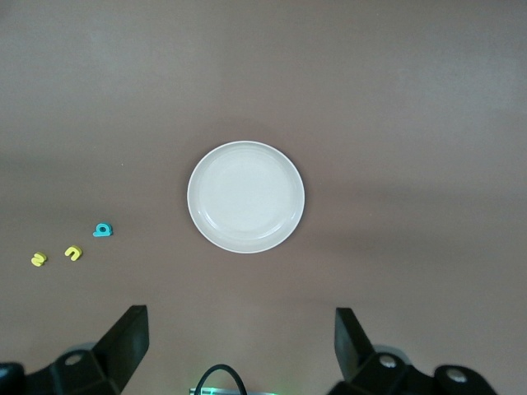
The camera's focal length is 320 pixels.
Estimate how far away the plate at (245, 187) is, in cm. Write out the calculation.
Actual size ≈ 19.9 cm
Opposite edges: (187, 197), (304, 197)
Apparent size = 304 - 187 = 117 px
Depth = focal length * actual size / apparent size = 320 * 19.9 / 117 = 54.4 cm
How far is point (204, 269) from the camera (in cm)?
60.4
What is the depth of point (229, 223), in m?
0.574
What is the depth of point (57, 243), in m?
0.591
